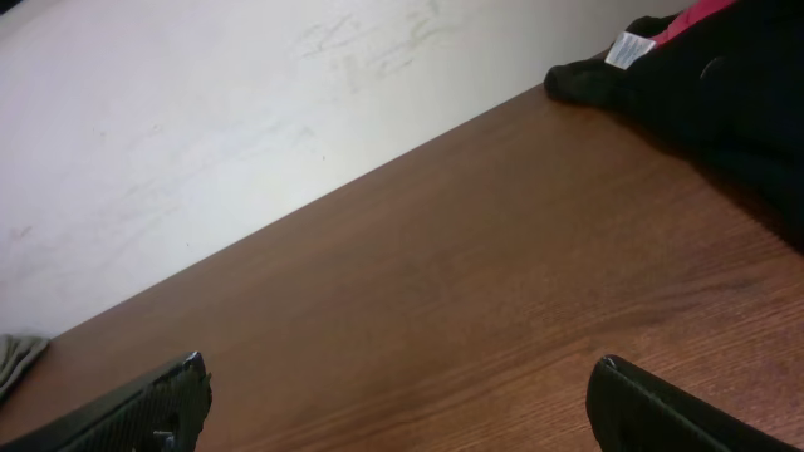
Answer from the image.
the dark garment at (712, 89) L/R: right
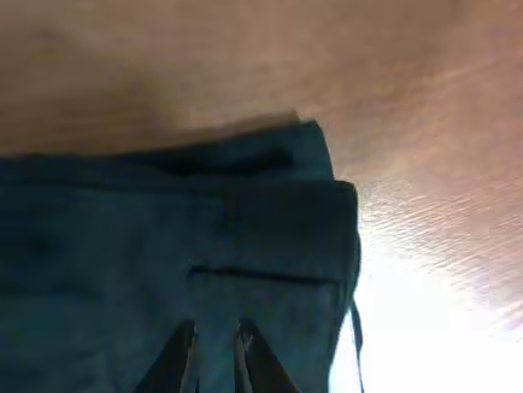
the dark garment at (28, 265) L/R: left
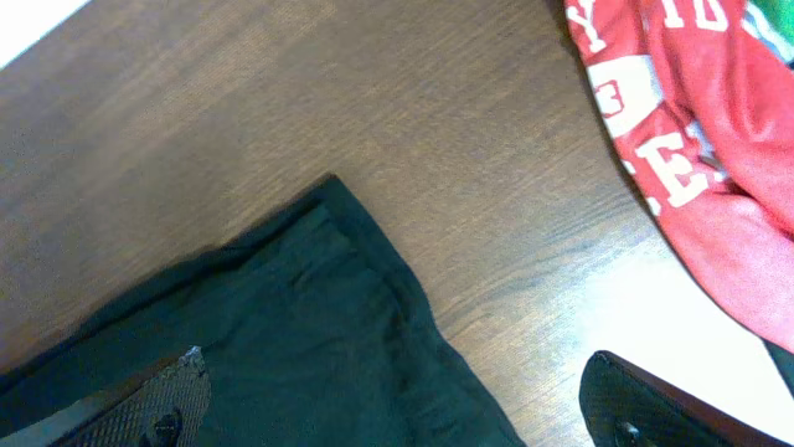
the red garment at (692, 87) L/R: right
